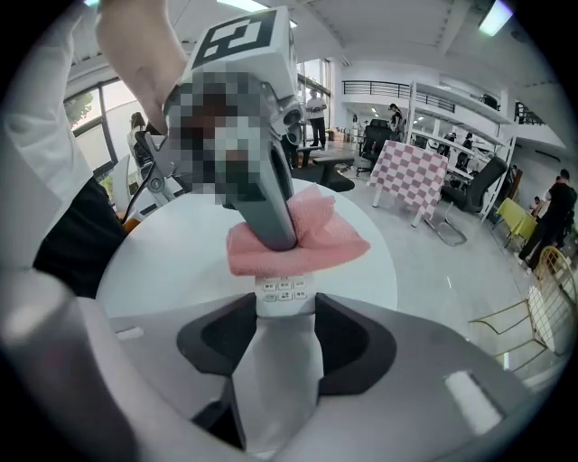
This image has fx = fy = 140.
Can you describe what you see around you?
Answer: I'm at a round white table in a bright, open indoor space with large windows. In front of me, a second hand-held device is pressing a pink cloth near a white object with buttons. Behind the table there are office chairs, shelving, a cloth-covered table and several people.
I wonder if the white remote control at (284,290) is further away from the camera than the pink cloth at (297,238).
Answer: nope
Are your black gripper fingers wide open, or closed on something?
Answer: Closed on something
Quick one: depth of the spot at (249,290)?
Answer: 132 mm
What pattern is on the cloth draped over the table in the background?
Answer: A checkered pattern
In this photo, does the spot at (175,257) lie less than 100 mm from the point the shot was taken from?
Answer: nope
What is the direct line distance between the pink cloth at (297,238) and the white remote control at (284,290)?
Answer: 49 mm
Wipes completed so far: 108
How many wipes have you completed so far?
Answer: 108 wipes
